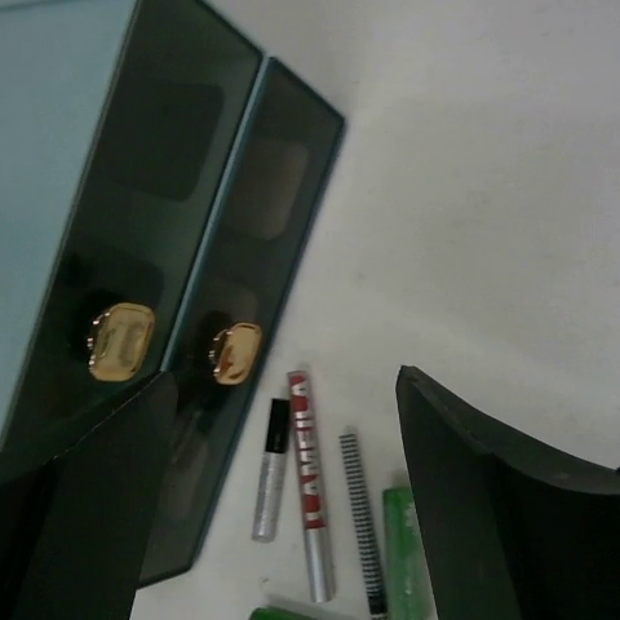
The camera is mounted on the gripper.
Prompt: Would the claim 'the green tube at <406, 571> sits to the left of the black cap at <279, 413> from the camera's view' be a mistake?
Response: yes

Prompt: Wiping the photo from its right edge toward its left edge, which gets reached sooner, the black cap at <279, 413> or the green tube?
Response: the green tube

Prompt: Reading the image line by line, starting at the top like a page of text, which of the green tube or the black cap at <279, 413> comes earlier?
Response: the black cap

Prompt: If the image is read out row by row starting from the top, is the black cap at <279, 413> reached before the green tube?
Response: yes

